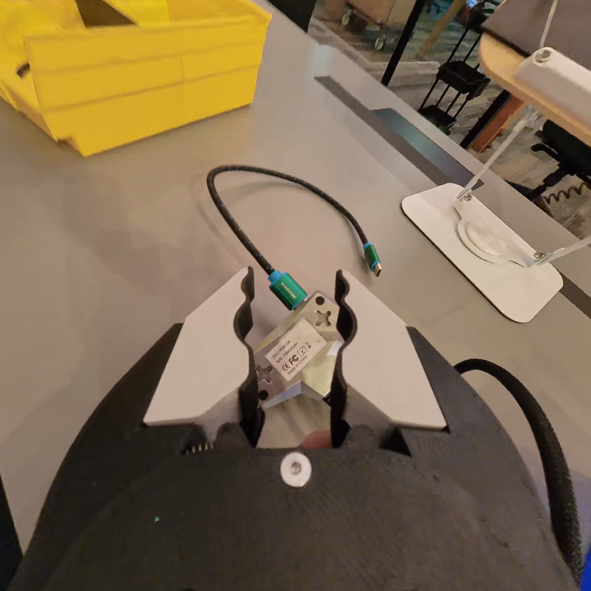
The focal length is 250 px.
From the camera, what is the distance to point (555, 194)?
2135 mm

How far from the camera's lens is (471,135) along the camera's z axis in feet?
5.256

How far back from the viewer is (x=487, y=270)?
34.1 centimetres

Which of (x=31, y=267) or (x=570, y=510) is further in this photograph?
(x=31, y=267)

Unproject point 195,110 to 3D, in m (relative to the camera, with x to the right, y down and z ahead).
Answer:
(-0.133, -0.247, 0.338)

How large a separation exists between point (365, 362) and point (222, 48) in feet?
1.330

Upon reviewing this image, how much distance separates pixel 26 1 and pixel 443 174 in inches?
24.11

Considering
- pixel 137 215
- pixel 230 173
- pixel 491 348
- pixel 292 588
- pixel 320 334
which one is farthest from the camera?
pixel 230 173

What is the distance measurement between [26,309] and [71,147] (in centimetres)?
20.0

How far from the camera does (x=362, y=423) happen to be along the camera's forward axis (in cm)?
6.9

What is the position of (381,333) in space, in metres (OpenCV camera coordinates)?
(0.031, 0.013, 0.090)

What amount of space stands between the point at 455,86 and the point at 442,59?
246.0cm

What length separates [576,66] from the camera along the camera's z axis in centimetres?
21.5

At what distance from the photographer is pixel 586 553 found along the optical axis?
0.200m

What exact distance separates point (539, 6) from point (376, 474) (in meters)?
0.418

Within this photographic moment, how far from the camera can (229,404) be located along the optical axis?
67mm

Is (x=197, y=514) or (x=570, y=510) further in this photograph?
(x=570, y=510)

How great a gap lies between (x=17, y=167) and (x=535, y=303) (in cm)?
61.1

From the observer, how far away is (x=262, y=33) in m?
0.332

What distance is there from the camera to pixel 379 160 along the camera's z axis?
1.397 ft

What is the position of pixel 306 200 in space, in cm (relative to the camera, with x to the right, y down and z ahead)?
(1.4, -12.4, 33.0)

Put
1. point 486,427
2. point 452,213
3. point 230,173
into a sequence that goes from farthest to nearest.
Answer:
point 452,213, point 230,173, point 486,427

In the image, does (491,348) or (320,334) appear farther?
(491,348)
